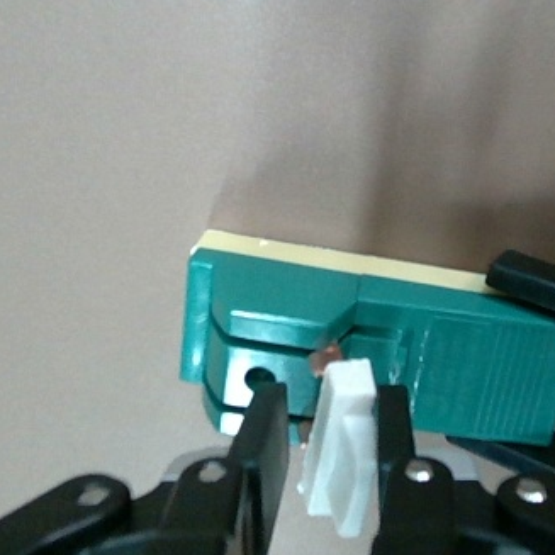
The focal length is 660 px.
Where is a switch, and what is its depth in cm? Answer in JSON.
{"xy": [406, 358], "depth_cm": 19.2}
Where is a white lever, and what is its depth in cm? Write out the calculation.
Pixel: (341, 442)
Edge pixels: (334, 524), (347, 360)
Span in the image = sqrt((347 - 334)^2 + (524 - 360)^2) = 165 px
Actual span ≈ 3.7 cm
Distance from the camera = focal length * actual span / span in the image = 660 * 3.7 / 165 = 14.8 cm
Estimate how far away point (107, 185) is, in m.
0.214
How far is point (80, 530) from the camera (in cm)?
10.3
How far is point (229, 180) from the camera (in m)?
0.212
